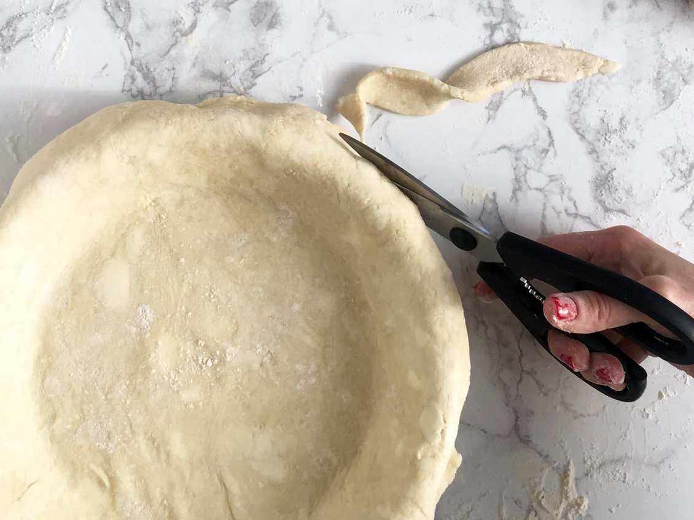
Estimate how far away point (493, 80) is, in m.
0.452
